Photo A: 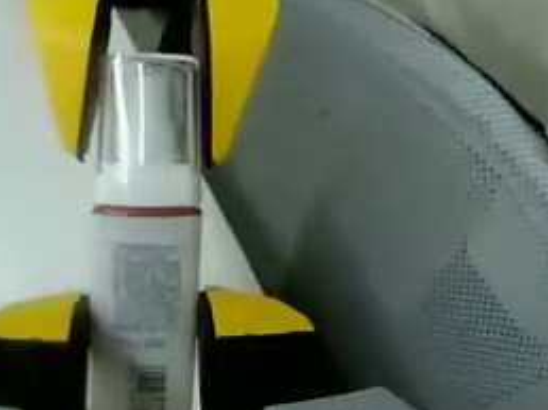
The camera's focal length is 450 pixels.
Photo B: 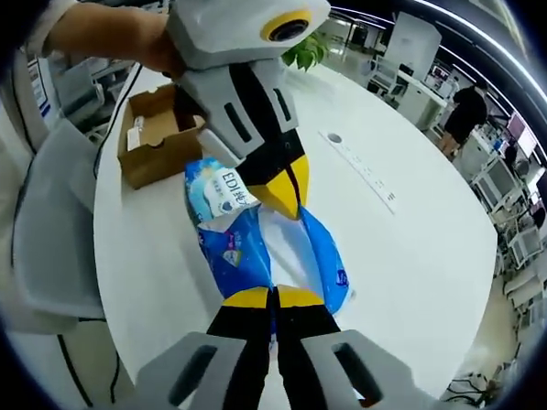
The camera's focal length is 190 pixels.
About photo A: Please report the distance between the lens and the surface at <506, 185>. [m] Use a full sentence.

The camera sees the surface at <506, 185> at a depth of 0.221 meters.

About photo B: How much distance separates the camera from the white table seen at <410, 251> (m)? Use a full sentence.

The depth of the white table seen at <410, 251> is 0.308 meters.

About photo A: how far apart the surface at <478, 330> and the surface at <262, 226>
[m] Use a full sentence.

In the real scene, the surface at <478, 330> and the surface at <262, 226> are separated by 0.184 meters, point to point.

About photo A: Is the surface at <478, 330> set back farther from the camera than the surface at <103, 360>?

yes

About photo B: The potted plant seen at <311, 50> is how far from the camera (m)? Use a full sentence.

The depth at the potted plant seen at <311, 50> is 0.533 meters.

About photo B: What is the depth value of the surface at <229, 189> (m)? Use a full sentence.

Seen from the camera, the surface at <229, 189> lies at a depth of 0.289 meters.

